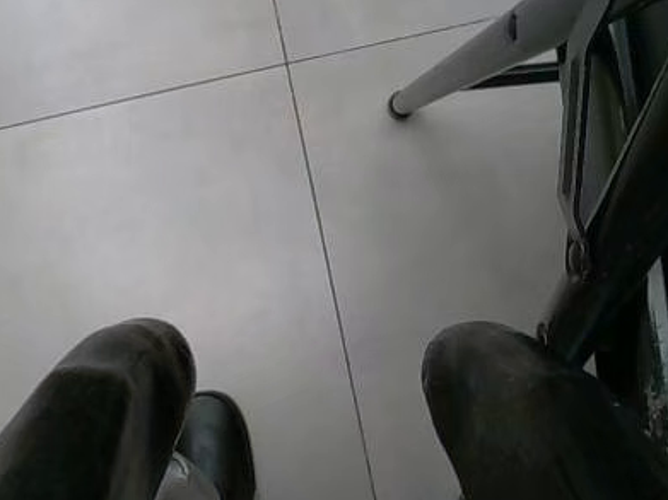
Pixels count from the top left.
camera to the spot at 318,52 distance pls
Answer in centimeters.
about 66.8cm

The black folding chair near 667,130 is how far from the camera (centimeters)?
about 17.8cm

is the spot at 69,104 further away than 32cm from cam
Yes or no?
yes

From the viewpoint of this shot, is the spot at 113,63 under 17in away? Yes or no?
no

